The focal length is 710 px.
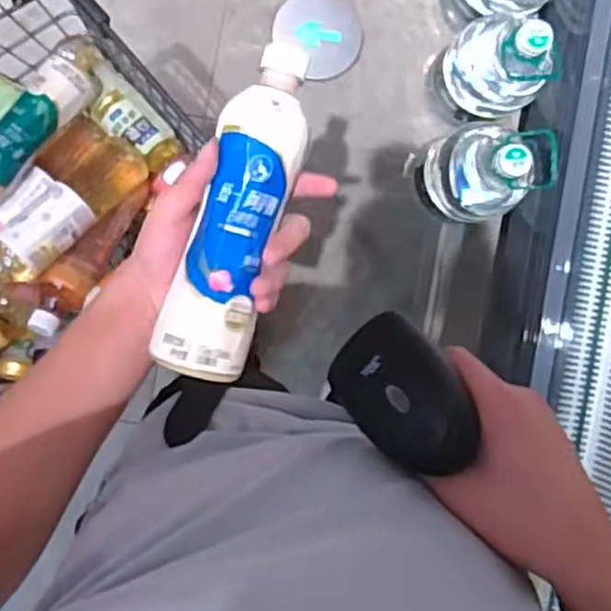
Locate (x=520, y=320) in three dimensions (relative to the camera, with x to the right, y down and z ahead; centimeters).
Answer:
(36.6, 2.2, 121.7)

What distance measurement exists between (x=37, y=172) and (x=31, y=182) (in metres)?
0.014

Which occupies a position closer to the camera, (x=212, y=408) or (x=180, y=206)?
(x=180, y=206)

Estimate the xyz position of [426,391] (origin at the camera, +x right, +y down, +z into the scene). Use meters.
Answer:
(0.065, 0.045, 0.387)

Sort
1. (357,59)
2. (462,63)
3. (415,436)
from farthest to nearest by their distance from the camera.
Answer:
(357,59) > (462,63) > (415,436)

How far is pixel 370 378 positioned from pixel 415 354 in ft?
0.096

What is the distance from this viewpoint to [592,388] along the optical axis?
119.5 cm

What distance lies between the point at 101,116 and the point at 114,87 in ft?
0.129

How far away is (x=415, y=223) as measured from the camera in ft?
4.928

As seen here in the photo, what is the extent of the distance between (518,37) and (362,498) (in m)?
0.950

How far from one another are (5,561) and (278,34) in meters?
1.247

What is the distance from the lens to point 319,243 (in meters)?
1.487

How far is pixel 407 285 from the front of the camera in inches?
59.73

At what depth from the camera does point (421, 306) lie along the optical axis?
1.524m

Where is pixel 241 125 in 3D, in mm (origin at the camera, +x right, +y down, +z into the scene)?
(-42, -117, 453)

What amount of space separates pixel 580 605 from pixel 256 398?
286 millimetres

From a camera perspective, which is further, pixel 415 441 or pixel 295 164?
pixel 295 164

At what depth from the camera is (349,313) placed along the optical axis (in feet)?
4.941

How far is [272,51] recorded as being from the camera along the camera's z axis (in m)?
0.463

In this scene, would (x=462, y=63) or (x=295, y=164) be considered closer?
(x=295, y=164)

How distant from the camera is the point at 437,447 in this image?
38.3 centimetres

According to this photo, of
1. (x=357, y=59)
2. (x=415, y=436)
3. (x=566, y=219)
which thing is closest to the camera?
(x=415, y=436)

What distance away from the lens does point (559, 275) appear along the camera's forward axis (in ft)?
3.696
